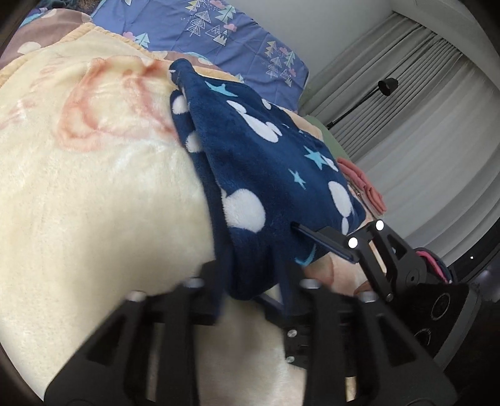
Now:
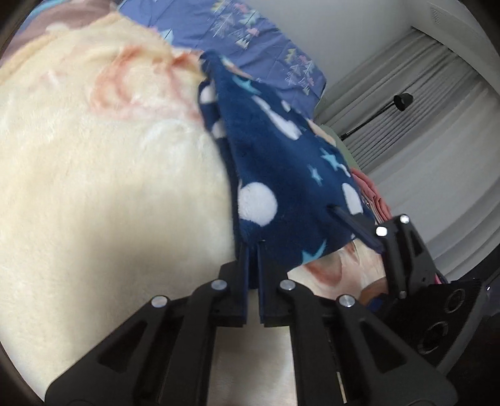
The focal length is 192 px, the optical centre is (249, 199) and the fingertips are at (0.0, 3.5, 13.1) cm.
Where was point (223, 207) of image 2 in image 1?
[201, 230]
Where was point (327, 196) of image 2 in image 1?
[312, 200]
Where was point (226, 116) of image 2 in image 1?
[200, 126]
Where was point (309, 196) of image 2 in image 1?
[294, 201]
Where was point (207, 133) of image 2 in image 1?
[180, 148]
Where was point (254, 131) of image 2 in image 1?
[232, 138]
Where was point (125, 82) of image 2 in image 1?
[91, 105]
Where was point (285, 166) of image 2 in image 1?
[268, 172]
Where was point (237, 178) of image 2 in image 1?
[219, 189]
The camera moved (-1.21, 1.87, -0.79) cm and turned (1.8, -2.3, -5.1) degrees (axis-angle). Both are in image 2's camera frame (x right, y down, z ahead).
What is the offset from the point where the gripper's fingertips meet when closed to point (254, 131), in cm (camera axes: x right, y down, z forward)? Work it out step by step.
Same point in image 1: (232, 138)
Lens distortion: too large to triangulate
Depth by eye ≈ 17.6 cm
Right of the camera ≈ 0.5 cm
Down from the camera ≈ -6.5 cm
Offset = (right, down, depth) - fingertips = (0.5, -6.5, 17.6) - (0.0, 3.5, 13.1) = (0.5, -10.0, 4.5) cm
Would the fingertips close on that exact spot? no
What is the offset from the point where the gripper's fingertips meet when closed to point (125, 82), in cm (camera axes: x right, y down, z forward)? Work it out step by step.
Same point in image 1: (91, 105)
Lens distortion: significant, but it mostly cancels in the depth
With the camera's turn undone = (91, 105) rotated by (-1.8, 2.3, 5.1) degrees = (114, 102)
Disparity in y = 102 - 82 = 20 px
Pixels from centre = 102 - 199 = -97 px
Depth = (focal length × move down - pixels from centre × move ahead) / disparity = (192 × 1.87 - (-97) × (-0.79)) / 20 = (359.04 - 76.63) / 20 = 282.41 / 20 = 14.1 cm
Right of the camera ≈ -13.0 cm
Down from the camera ≈ -12.2 cm
Offset = (right, down, depth) - fingertips = (-13.0, -12.2, 14.1) - (0.0, 3.5, 13.1) = (-13.0, -15.7, 1.0) cm
Would the fingertips close on that exact spot? no
